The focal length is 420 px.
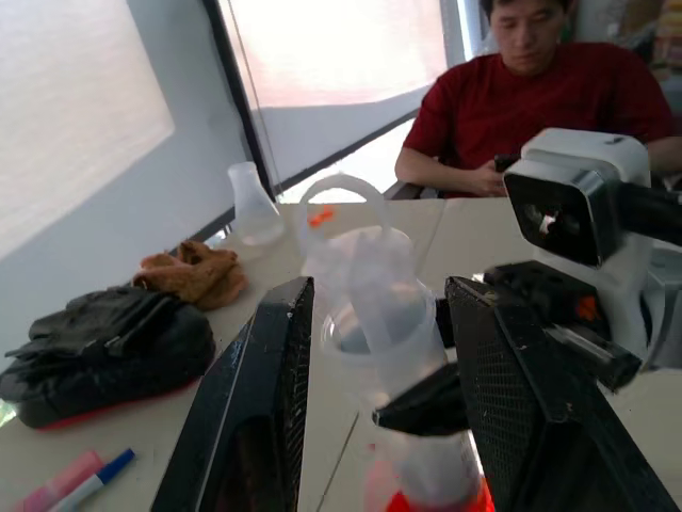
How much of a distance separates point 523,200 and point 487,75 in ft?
3.42

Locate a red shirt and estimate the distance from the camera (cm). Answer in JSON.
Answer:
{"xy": [532, 100], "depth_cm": 101.1}

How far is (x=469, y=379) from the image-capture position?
0.09 metres

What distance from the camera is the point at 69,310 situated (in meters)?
0.51

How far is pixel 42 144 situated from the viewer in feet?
2.29

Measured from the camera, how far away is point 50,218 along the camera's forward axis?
712 millimetres

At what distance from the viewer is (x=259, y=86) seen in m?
1.11

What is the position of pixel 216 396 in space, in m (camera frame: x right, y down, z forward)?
(-0.019, 0.022, 0.064)

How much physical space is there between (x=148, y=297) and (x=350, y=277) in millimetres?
432

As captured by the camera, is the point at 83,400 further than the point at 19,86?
No

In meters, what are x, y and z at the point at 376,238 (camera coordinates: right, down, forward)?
(0.011, -0.005, 0.131)

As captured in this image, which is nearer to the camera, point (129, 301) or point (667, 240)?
point (667, 240)

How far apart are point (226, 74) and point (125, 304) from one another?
737mm

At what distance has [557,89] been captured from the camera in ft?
3.23

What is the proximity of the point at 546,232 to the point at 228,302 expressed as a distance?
475 millimetres

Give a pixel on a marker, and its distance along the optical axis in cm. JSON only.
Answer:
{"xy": [90, 482], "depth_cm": 36.3}

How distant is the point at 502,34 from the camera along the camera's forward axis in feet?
3.17

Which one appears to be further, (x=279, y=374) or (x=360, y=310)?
(x=360, y=310)

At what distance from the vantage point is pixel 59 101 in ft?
2.35
